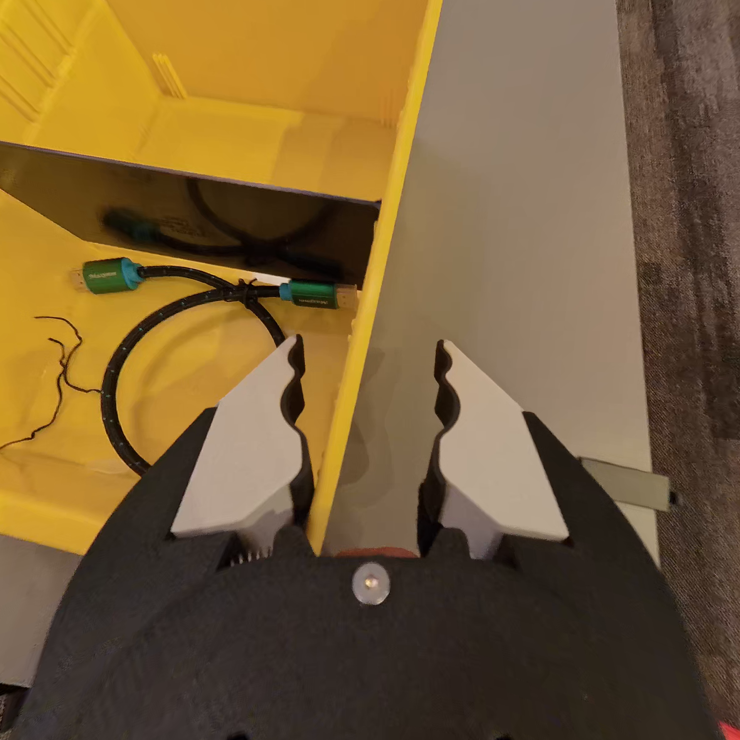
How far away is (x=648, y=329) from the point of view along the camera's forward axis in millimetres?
880

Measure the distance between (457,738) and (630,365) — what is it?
204 mm

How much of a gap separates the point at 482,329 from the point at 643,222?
115.5cm

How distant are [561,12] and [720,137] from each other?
1323 mm

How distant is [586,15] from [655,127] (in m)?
1.208

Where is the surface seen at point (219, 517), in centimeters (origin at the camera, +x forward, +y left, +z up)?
(6.3, 3.0, -3.0)

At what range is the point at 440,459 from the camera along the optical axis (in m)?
0.075

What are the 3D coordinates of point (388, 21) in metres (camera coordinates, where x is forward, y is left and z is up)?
(0.166, -0.010, 0.187)

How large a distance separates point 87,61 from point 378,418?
0.266 meters

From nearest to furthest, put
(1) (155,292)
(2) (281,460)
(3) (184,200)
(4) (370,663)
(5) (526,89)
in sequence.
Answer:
1. (4) (370,663)
2. (2) (281,460)
3. (3) (184,200)
4. (1) (155,292)
5. (5) (526,89)

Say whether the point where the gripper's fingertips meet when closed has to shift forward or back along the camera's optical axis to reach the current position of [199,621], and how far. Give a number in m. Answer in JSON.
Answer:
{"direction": "back", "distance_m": 0.107}

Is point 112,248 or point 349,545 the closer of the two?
point 349,545

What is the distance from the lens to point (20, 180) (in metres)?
0.149

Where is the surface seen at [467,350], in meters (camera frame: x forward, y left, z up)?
(0.185, -0.058, 0.012)

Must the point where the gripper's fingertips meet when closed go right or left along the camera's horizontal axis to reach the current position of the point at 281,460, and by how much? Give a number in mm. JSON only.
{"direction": "left", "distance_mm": 22}

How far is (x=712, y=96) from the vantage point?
40.45 inches

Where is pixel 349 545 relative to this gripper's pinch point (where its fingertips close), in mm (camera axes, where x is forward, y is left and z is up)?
(13, 11, -108)

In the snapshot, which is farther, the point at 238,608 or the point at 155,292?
the point at 155,292

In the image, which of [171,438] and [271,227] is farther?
[171,438]

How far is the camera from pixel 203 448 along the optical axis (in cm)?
7.7

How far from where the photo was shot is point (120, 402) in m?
0.185

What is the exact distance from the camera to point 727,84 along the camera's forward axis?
103.4 centimetres

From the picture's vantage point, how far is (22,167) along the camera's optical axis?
14.1cm

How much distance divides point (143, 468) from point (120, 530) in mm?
126

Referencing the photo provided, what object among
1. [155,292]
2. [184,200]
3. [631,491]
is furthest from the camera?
[155,292]

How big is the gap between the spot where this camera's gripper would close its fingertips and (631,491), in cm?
15.8

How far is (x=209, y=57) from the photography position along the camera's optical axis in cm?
19.9
